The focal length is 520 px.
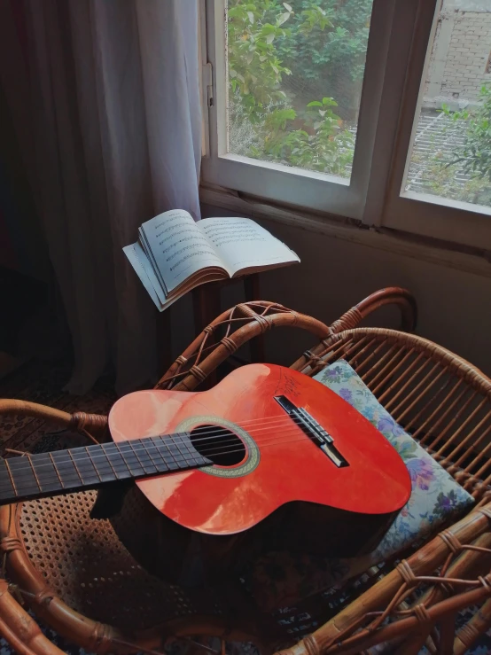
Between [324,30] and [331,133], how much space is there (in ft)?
0.69

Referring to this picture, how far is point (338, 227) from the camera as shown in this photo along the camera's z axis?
124cm

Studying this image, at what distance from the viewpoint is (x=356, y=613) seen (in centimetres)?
58

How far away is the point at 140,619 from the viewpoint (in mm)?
677

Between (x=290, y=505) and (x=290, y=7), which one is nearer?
(x=290, y=505)

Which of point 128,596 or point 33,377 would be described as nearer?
point 128,596

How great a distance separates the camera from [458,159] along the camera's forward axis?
1060mm

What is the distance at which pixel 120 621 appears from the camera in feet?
2.20

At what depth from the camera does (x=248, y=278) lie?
49.2 inches

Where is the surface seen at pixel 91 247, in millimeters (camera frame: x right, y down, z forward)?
(-441, -229, 1477)

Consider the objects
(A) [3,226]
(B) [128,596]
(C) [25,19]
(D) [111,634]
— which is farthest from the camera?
(A) [3,226]

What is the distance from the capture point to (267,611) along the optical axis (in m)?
0.70

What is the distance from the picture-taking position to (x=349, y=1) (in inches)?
41.7

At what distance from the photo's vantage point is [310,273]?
4.46ft

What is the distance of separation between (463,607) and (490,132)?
0.85 meters

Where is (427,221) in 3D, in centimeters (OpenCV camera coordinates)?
(39, -23, 111)

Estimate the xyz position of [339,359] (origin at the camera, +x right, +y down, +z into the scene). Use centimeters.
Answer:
(19, 6, 104)

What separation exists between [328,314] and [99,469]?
2.89ft

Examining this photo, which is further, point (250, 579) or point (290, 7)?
point (290, 7)

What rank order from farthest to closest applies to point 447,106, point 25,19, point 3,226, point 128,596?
point 3,226
point 25,19
point 447,106
point 128,596

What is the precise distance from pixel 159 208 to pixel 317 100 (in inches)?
18.0

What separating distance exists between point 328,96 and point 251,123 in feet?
0.74

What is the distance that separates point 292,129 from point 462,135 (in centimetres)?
40
